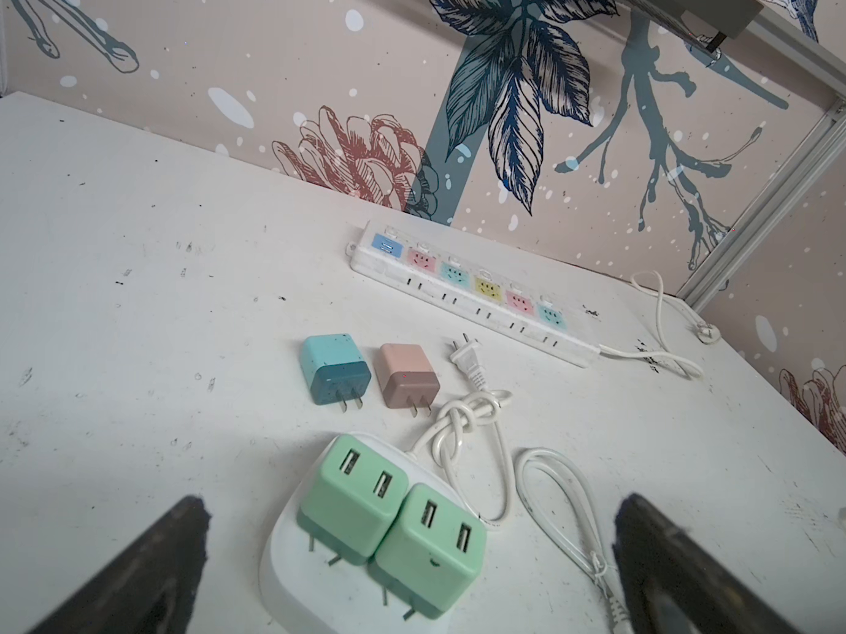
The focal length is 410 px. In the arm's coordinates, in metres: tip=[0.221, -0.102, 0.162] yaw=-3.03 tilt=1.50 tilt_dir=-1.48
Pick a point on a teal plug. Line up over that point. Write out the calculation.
Teal plug: at (347, 513)
Spot straight below the gripper: below the image
Gap right in the image ≈ 0.009 m
Gap up in the image ≈ 0.054 m
Image right, in the arm's axes = (cos(yaw), sin(yaw)) = (cos(-3.03), sin(-3.03)) = (-0.994, -0.111)
Image up, in the arm's axes = (-sin(yaw), cos(yaw)) = (0.111, -0.994)
Move = gap right * image right + gap up * image up = 0.009 * (-0.994, -0.111) + 0.054 * (0.111, -0.994) = (-0.003, -0.055) m
New position = tip + move = (0.221, -0.102) + (-0.003, -0.055) = (0.218, -0.157) m
Length of the move = sqrt((-0.003)^2 + (-0.055)^2) = 0.055 m
Lined up before the move (within 0.02 m)? 0.055 >= 0.02, so no
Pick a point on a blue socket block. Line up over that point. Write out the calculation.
Blue socket block: at (335, 368)
Spot straight below the gripper: below the image
Gap right in the image ≈ -0.004 m
Gap up in the image ≈ 0.172 m
Image right, in the arm's axes = (cos(yaw), sin(yaw)) = (cos(-3.03), sin(-3.03)) = (-0.994, -0.111)
Image up, in the arm's axes = (-sin(yaw), cos(yaw)) = (0.111, -0.994)
Move = gap right * image right + gap up * image up = -0.004 * (-0.994, -0.111) + 0.172 * (0.111, -0.994) = (0.023, -0.171) m
New position = tip + move = (0.221, -0.102) + (0.023, -0.171) = (0.244, -0.273) m
Length of the move = sqrt(0.023^2 + (-0.171)^2) = 0.173 m
Lined up before the move (within 0.02 m)? 0.173 >= 0.02, so no
